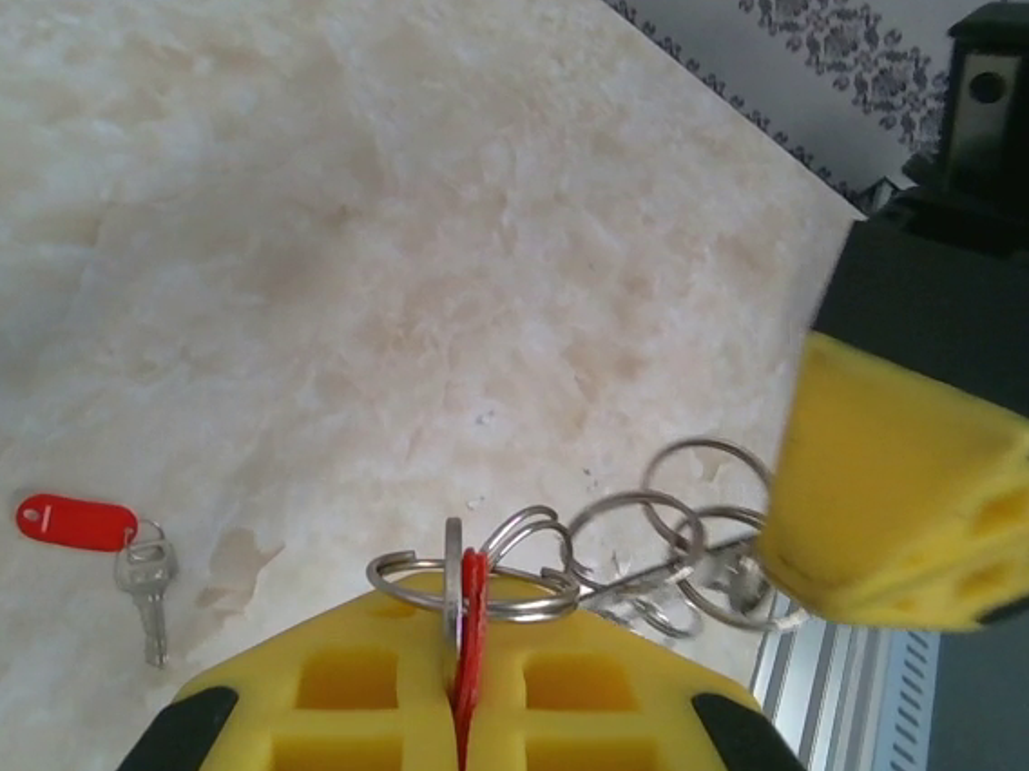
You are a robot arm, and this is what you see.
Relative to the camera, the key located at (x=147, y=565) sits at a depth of 316 mm.
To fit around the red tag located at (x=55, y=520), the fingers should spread 21 mm.
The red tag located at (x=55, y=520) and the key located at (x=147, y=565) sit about 43 mm from each other.
